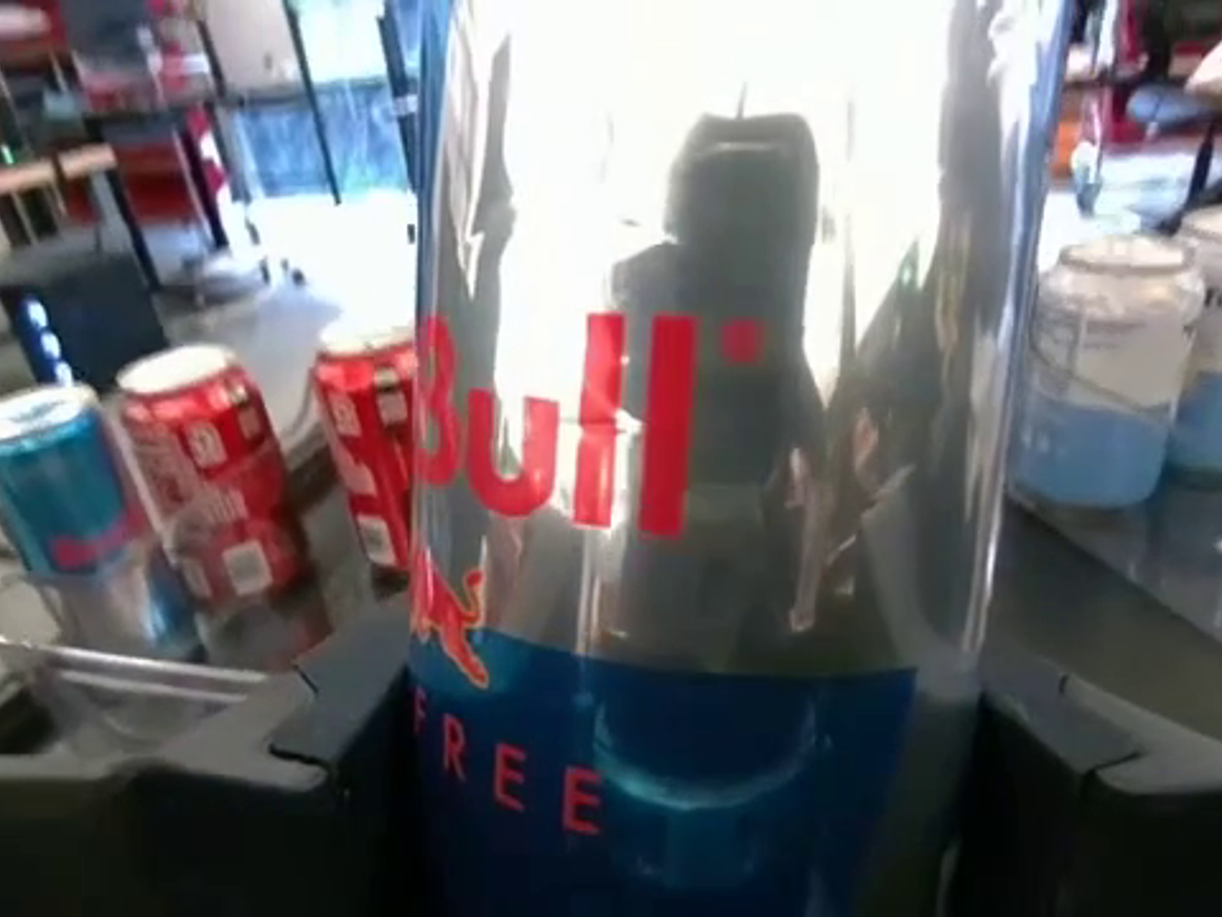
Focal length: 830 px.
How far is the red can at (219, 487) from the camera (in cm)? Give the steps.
Actual size ≈ 12.9 cm
Edge pixels: (171, 349), (257, 594)
Size in pixels = √((257 - 171)² + (594 - 349)²) = 260 px
Distance = focal length · actual size / size in pixels = 830 · 12.9 / 260 = 41.2 cm
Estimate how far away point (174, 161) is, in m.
3.753
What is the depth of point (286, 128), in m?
4.466
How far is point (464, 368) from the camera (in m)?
0.066
